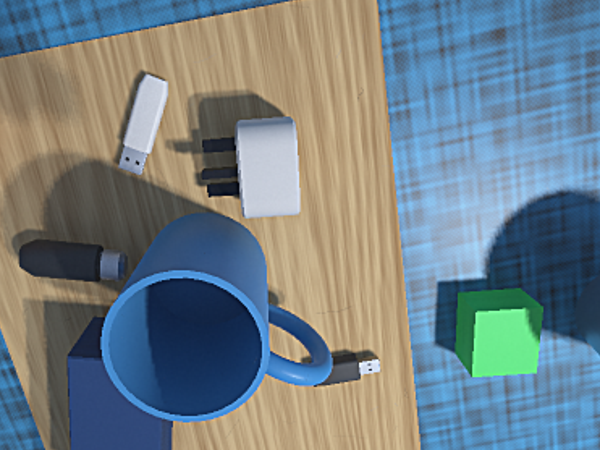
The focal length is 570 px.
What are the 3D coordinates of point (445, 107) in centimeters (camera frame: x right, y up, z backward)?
(7.3, 5.8, -30.3)

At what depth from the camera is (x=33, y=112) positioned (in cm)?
28.7

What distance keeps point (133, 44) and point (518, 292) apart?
242 mm

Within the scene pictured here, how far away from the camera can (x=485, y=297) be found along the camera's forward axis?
1.052 feet

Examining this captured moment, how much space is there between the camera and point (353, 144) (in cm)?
30.3

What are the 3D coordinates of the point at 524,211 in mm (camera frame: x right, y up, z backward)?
(121, 6, -320)

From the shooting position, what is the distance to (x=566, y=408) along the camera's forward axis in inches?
13.91

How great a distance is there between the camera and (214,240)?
10.15 inches

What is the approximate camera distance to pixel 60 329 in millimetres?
316

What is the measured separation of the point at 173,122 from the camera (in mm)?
294

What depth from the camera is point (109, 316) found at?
0.705ft

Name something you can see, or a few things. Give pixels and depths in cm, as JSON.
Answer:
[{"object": "mug", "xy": [201, 326], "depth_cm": 31.5}, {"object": "USB stick", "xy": [143, 123], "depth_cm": 28.5}, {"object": "plug", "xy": [350, 368], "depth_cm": 32.3}, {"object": "charger", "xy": [259, 167], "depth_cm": 26.0}, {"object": "block", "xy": [112, 444], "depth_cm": 28.1}]
